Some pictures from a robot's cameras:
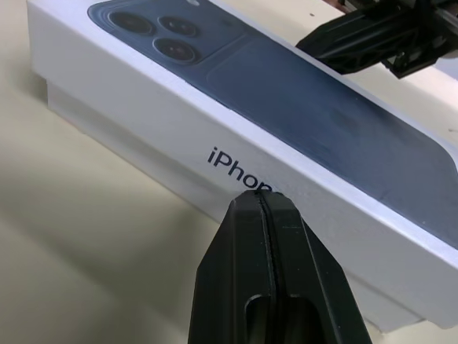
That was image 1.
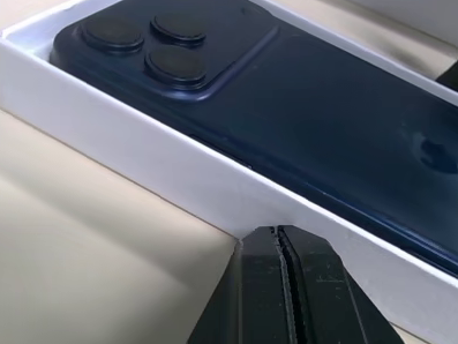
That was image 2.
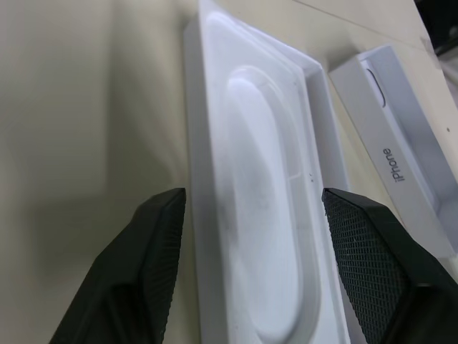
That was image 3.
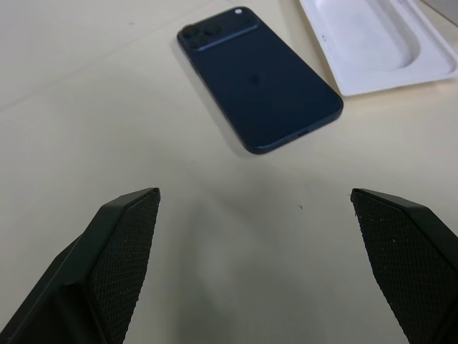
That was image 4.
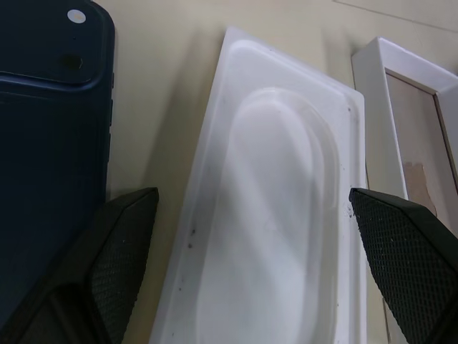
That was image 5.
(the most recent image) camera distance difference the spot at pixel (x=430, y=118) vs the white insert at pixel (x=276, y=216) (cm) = 10.8
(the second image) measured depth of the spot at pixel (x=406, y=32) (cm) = 25.8
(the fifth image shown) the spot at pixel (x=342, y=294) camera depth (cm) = 12.2
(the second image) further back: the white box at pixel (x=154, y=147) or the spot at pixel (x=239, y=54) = spot at pixel (x=239, y=54)
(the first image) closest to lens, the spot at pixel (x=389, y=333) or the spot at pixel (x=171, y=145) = spot at pixel (x=171, y=145)
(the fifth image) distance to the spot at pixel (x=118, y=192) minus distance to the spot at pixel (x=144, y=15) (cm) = -3.0
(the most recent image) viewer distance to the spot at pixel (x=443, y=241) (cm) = 6.3
